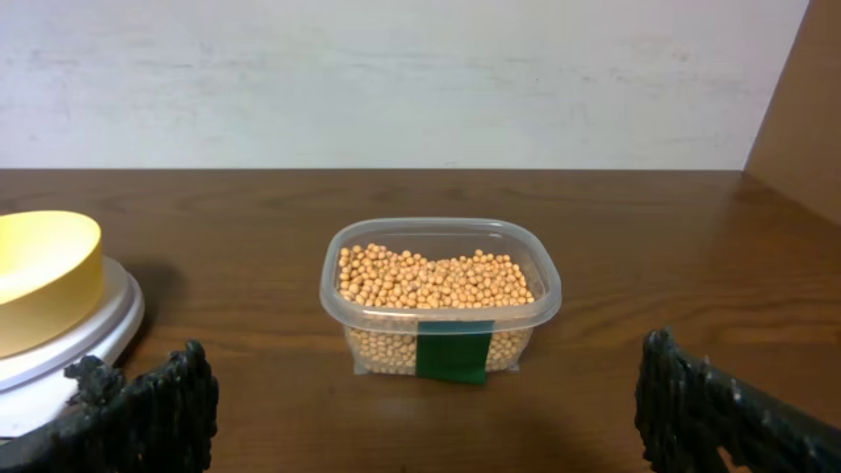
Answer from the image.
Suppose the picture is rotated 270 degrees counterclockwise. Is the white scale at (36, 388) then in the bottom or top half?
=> top
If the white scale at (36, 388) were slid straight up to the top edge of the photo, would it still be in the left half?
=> yes
